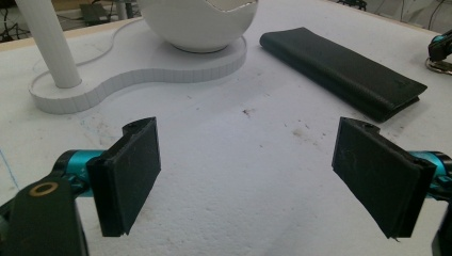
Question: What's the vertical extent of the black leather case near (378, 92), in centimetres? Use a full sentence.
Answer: The black leather case near (378, 92) stands 2.1 cm high.

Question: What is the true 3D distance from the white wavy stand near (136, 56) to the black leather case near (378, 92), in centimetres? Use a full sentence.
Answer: Measured in 3D, the distance from the white wavy stand near (136, 56) to the black leather case near (378, 92) is 26.1 cm.

